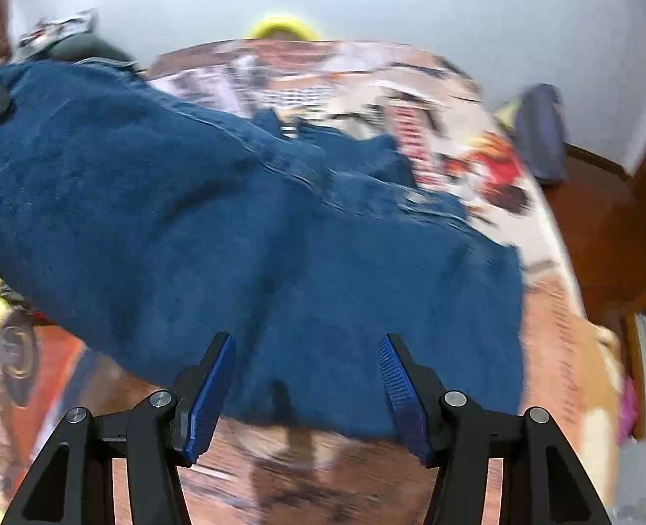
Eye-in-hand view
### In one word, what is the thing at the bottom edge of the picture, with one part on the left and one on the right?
Gripper

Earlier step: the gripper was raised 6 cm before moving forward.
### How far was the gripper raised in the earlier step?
It was raised 6 cm.

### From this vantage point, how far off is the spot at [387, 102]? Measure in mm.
413 millimetres

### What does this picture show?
A blue denim garment lies on a surface covered with a colourful printed cloth, with a black two-fingered gripper with blue pads in front of it.

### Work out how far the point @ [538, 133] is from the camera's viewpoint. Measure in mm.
958 millimetres

